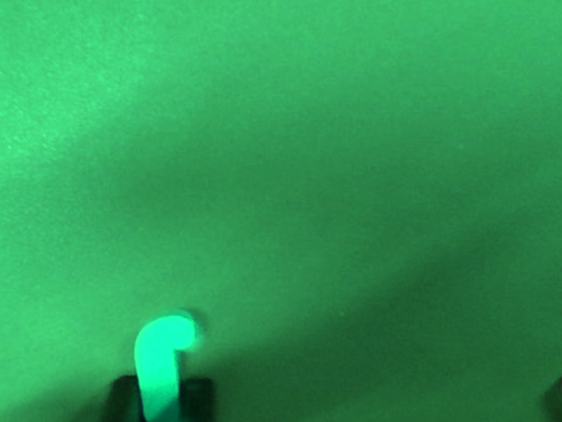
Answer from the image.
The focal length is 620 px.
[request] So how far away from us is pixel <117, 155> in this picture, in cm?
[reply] 15.4 cm
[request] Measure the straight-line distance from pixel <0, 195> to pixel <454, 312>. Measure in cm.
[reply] 12.1 cm
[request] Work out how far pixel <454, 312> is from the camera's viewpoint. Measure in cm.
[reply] 17.0 cm
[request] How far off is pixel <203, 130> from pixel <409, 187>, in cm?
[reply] 5.5 cm
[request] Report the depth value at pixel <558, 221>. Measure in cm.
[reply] 17.2 cm
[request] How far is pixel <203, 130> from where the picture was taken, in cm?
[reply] 15.6 cm
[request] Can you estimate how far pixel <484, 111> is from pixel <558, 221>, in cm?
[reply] 3.5 cm
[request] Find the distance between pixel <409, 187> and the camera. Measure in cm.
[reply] 16.5 cm
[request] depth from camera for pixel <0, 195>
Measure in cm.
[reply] 15.0 cm
